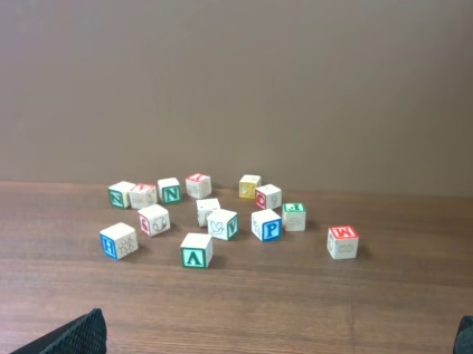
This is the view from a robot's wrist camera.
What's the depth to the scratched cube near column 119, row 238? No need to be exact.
roughly 43 cm

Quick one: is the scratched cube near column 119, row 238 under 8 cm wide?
yes

